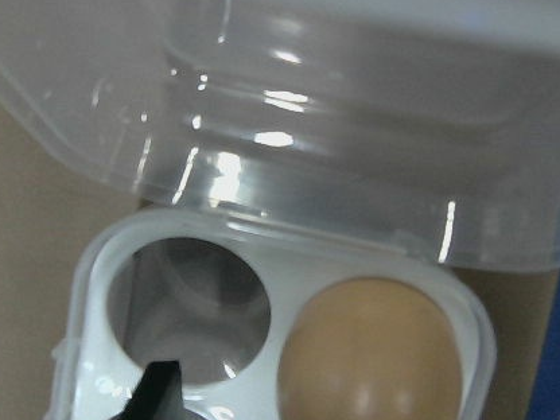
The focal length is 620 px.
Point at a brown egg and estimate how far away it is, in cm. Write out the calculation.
Location: (369, 382)
Edge pixels: (276, 387), (462, 387)
Apparent size = 462 - 276 = 186 px
True size: about 4.0 cm
Depth = focal length * true size / apparent size = 620 * 4.0 / 186 = 13.3 cm
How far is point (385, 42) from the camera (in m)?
0.170
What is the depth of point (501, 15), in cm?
16.8
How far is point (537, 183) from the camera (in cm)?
17.8
